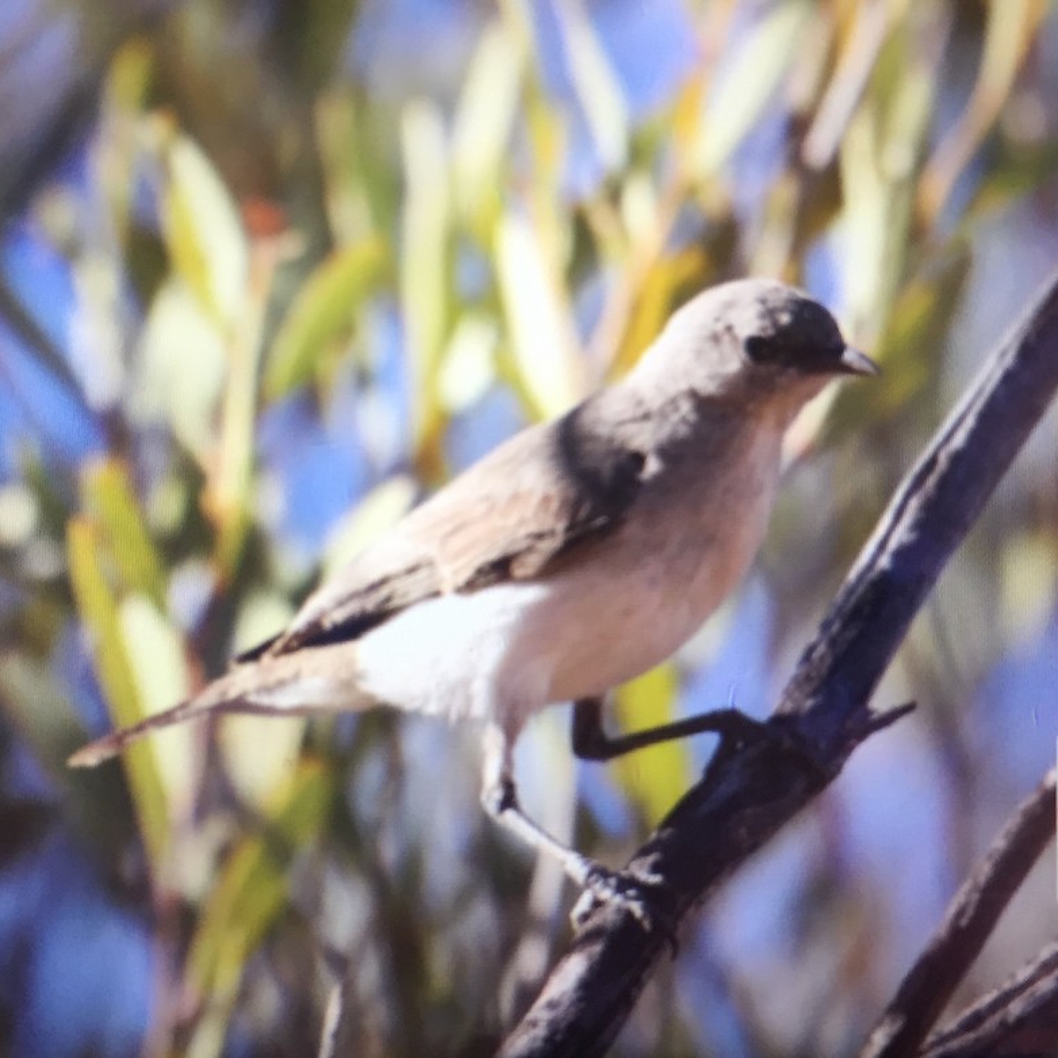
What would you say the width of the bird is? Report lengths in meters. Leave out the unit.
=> 0.05
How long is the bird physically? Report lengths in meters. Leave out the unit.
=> 0.12
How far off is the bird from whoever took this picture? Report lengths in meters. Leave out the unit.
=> 0.29
